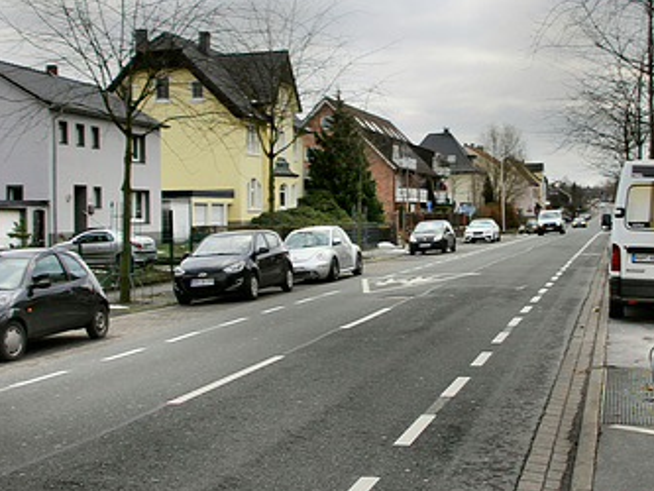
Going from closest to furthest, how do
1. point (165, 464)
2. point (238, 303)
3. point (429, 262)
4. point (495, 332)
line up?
point (165, 464)
point (495, 332)
point (238, 303)
point (429, 262)

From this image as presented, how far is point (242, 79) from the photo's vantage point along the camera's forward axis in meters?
35.2

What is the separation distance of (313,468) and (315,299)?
13.9 metres

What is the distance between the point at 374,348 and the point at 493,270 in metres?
17.1

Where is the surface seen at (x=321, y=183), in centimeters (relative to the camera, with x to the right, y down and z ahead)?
(-34, -389, 5901)

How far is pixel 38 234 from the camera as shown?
3970 centimetres

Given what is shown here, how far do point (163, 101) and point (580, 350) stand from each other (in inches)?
1780

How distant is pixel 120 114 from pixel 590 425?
39593mm

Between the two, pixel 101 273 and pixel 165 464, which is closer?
pixel 165 464

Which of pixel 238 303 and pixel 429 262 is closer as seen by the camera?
pixel 238 303

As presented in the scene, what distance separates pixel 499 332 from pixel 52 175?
30504 millimetres

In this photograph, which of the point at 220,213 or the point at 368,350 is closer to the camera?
the point at 368,350

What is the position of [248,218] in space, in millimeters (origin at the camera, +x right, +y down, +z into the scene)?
(-4354, -1513, 53156)

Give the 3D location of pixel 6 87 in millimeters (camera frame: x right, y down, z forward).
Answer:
(-13894, -6927, 41856)

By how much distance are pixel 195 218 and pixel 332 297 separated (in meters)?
30.3

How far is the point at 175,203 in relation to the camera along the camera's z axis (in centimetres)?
5016

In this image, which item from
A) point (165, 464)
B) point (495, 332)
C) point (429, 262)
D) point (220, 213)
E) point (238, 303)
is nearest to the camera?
point (165, 464)

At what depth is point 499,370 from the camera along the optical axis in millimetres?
10659

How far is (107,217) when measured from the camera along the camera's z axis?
44756 mm

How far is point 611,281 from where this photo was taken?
1440cm

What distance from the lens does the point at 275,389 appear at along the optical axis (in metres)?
9.64

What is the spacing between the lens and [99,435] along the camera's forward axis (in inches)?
309

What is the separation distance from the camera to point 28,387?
10.4 m
